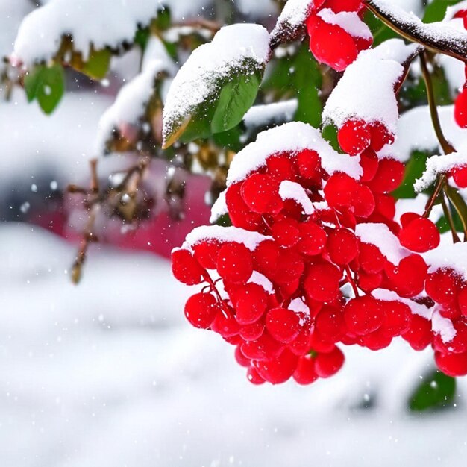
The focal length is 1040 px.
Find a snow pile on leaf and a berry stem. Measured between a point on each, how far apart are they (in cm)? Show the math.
Snow pile on leaf: pixel (213, 71), depth ≈ 23.7 cm
Berry stem: pixel (449, 218), depth ≈ 25.5 cm
Gap in the image plane ≈ 6.7 cm
Depth gap = 25.5 − 23.7 = 1.8 cm
Distance = √(gap in the image plane² + depth gap²) = √(6.7² + 1.8²) = 6.9 cm
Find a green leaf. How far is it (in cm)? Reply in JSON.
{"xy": [235, 101], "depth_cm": 23.9}
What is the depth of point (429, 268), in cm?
24.6
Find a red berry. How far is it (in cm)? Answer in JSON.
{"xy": [278, 368], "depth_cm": 25.6}
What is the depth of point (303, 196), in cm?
22.9
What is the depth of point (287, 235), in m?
0.22
